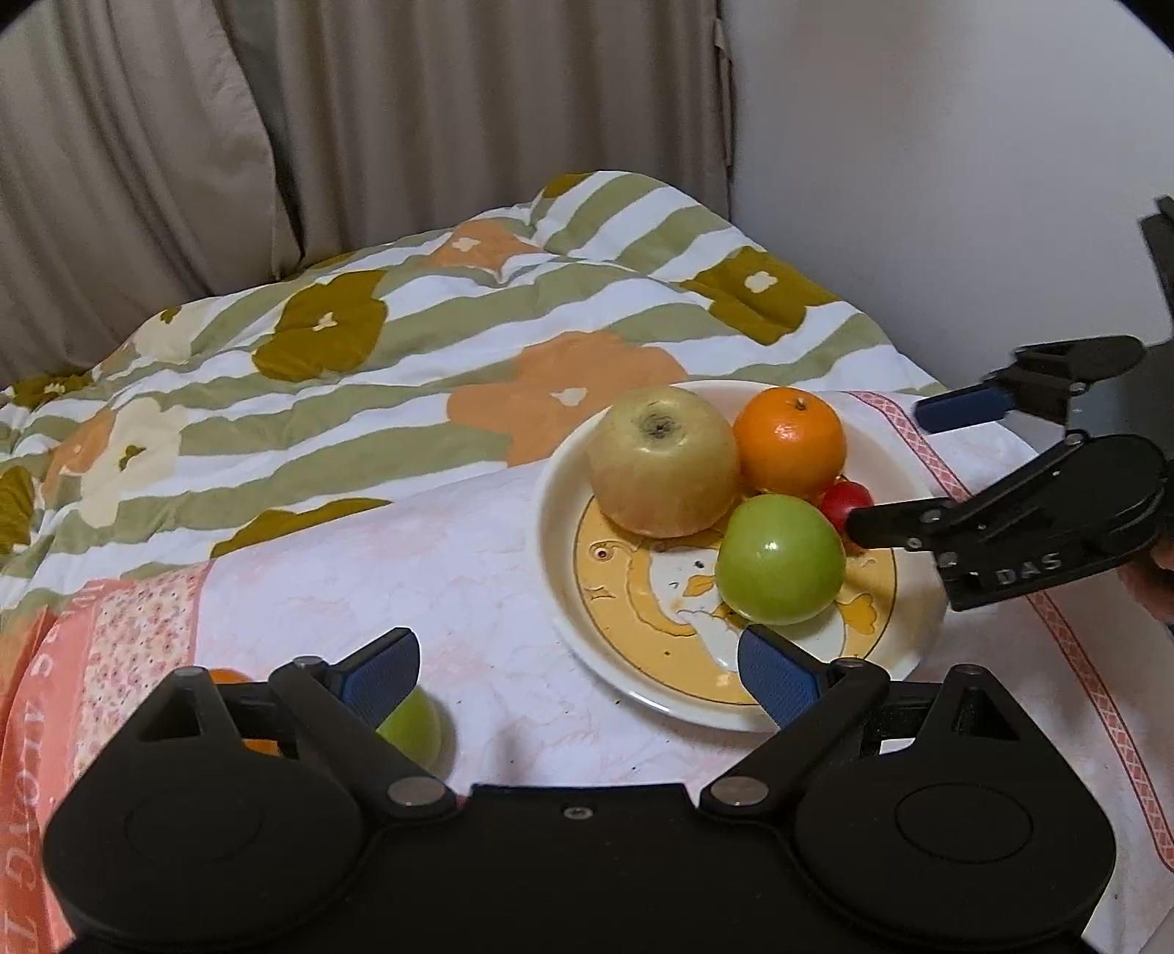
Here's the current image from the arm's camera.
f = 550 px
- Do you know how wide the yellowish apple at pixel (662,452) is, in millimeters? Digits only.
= 69
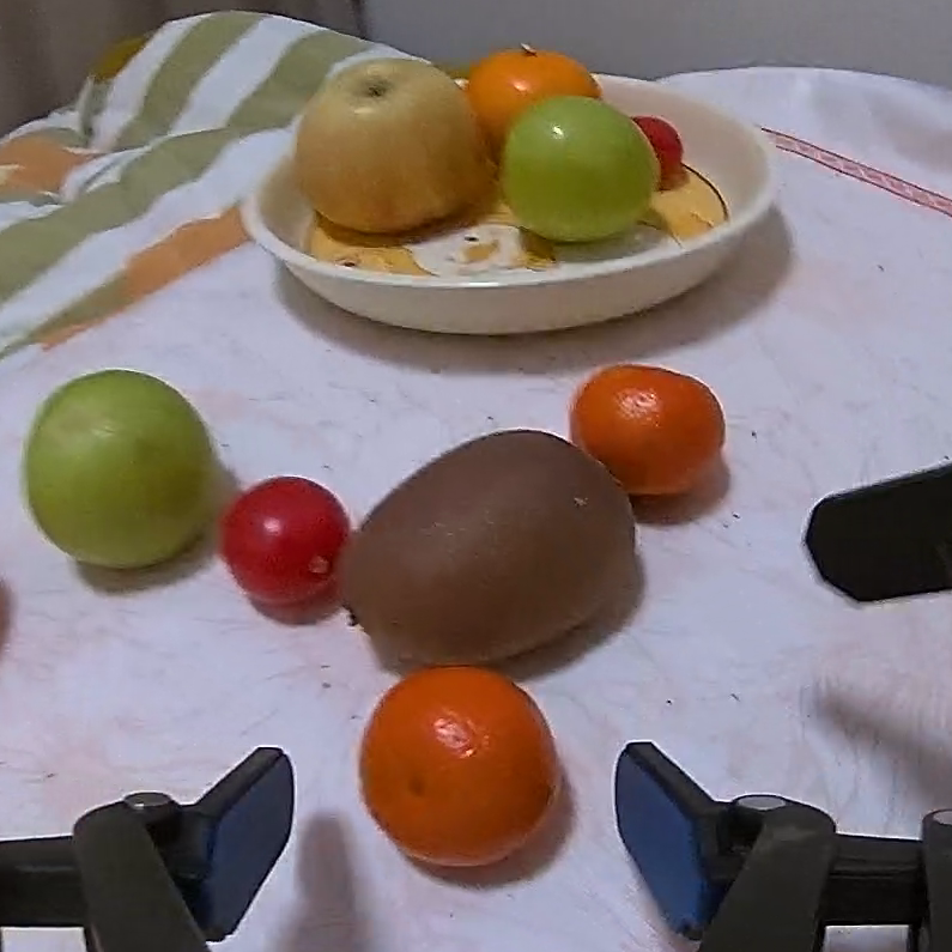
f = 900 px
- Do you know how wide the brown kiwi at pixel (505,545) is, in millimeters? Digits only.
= 62
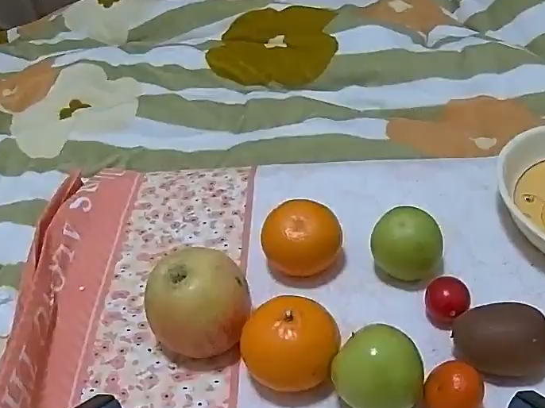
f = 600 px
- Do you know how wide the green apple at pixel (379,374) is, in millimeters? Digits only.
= 54
